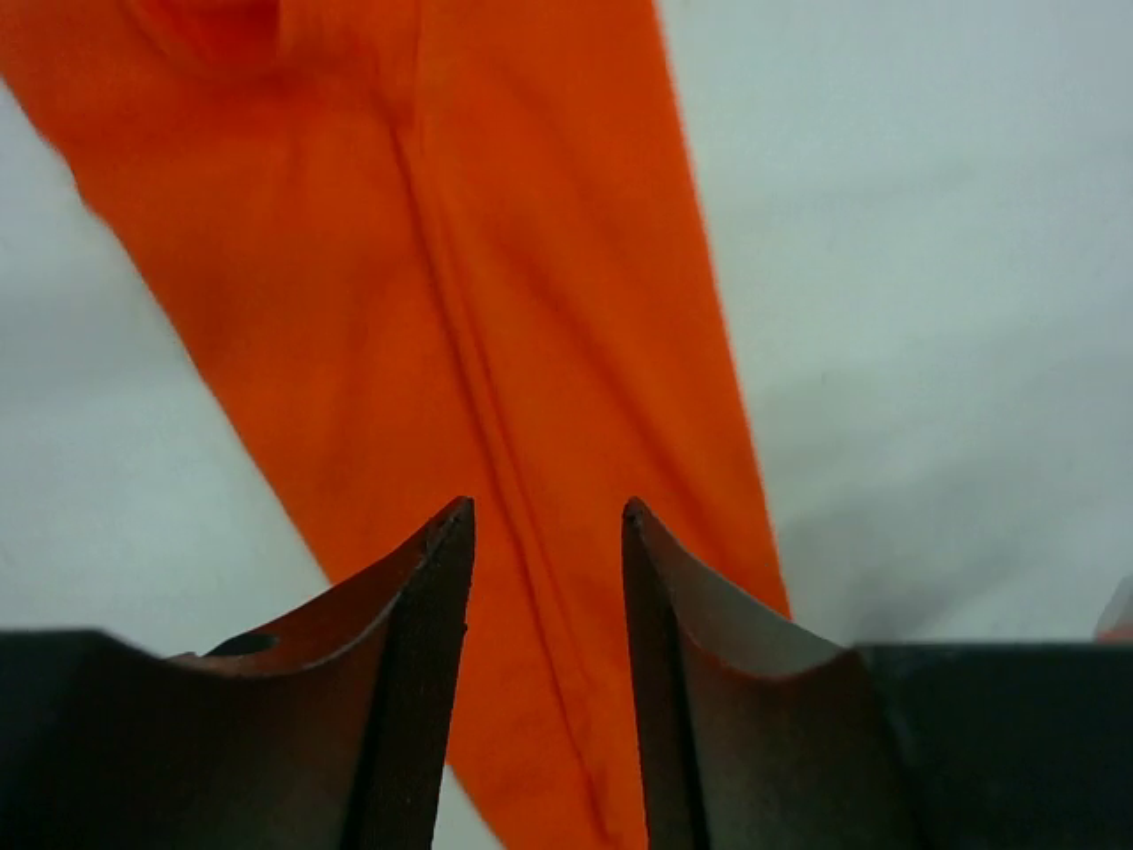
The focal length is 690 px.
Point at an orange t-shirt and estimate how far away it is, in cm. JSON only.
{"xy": [498, 319], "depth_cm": 28.6}
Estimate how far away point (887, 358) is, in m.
0.37
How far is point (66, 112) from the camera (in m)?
0.22
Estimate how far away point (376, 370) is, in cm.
27.6
